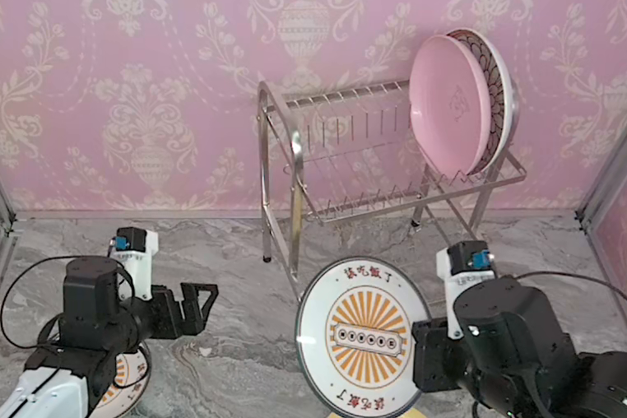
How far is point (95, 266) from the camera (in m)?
0.69
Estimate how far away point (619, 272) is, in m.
1.19
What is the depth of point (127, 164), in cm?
117.9
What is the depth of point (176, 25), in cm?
96.5
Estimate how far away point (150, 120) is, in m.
1.10
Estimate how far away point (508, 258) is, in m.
1.17
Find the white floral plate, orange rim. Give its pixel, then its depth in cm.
(501, 84), 76.8 cm
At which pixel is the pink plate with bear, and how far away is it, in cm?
(438, 85), 90.5 cm
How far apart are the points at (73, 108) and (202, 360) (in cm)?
50.0
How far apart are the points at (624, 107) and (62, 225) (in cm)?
106.7
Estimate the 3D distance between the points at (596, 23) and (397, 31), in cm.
31.2
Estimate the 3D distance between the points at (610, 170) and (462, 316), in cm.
87.4
